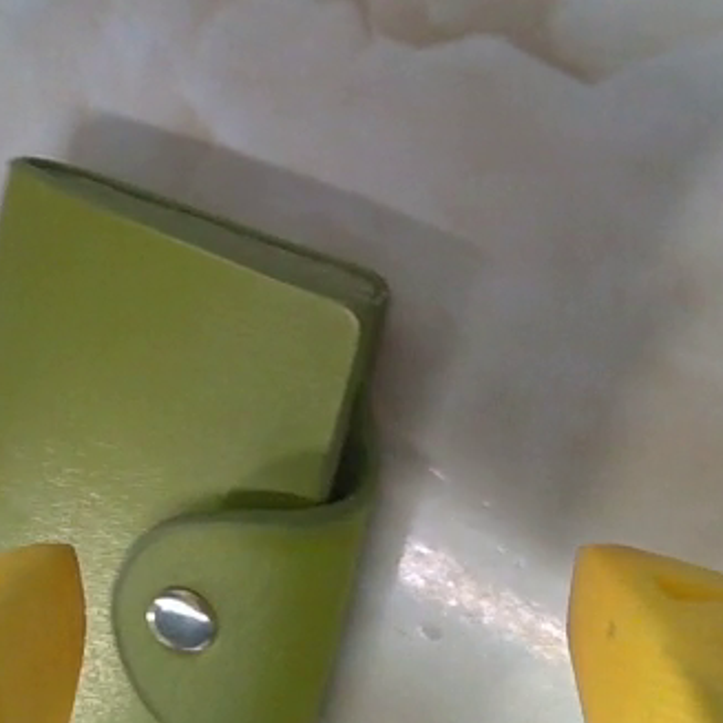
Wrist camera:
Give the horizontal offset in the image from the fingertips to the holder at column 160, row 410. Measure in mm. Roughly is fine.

Left by 25 mm

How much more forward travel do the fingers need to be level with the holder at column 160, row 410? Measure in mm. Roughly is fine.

Roughly 40 mm

